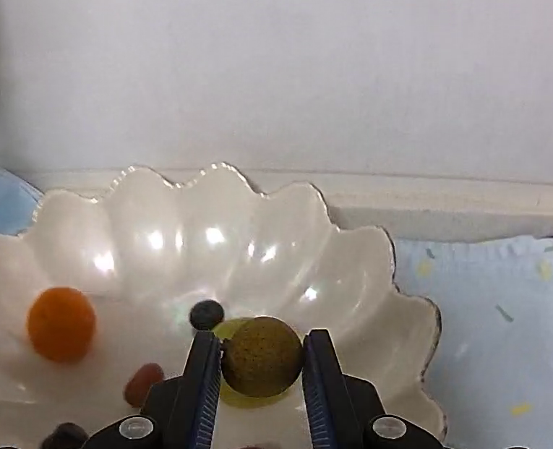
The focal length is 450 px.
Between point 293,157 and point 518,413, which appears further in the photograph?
point 293,157

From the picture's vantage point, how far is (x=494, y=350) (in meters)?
0.257

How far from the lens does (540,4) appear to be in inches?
9.00

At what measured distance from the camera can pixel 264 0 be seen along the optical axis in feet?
0.806

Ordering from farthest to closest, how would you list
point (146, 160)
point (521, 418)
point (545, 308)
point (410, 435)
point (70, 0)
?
point (146, 160) > point (545, 308) > point (70, 0) > point (521, 418) > point (410, 435)

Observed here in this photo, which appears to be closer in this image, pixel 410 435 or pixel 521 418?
pixel 410 435

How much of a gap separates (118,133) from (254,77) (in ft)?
0.362

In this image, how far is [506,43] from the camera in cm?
25.0

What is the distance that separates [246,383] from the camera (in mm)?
109

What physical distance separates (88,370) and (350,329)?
160mm

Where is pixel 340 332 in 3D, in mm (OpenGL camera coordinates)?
(36, -62, -247)

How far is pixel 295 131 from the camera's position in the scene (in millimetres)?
304

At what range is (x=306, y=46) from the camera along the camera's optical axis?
0.264m

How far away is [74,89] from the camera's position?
0.286m

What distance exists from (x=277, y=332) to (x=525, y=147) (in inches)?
10.97

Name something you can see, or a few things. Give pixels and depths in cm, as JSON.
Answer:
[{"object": "pale blue cloth", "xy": [529, 347], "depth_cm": 25.6}, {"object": "orange", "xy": [62, 325], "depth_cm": 23.7}, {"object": "blueberry", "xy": [207, 314], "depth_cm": 27.2}, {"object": "dark grape", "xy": [63, 437], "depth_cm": 18.9}]

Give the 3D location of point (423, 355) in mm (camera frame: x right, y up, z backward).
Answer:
(69, -61, -196)

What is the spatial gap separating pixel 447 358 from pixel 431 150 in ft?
0.480
